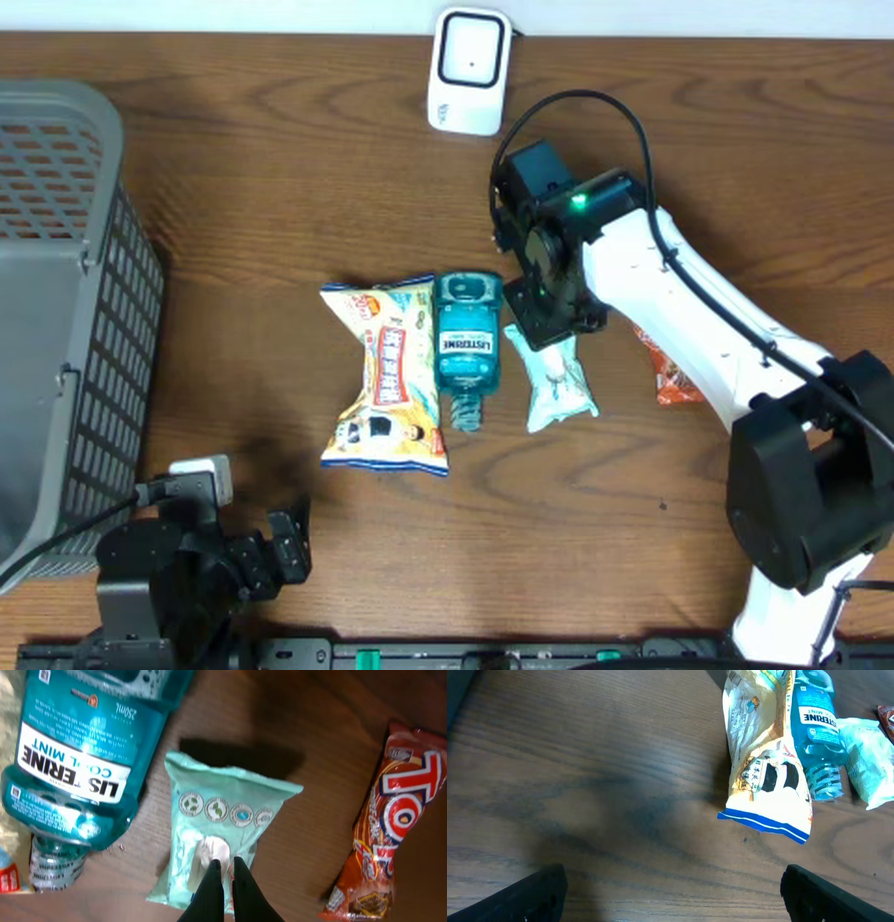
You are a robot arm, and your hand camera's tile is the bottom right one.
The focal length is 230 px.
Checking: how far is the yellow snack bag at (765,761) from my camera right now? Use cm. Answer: Maybe 16.5 cm.
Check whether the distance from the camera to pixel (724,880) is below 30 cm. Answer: yes
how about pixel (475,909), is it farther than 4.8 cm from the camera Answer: yes
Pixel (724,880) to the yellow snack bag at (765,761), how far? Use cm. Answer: I'd say 10.7 cm.
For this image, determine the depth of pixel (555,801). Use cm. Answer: Looks like 17.4 cm.
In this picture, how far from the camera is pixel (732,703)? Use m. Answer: It's roughly 0.248 m from the lens.
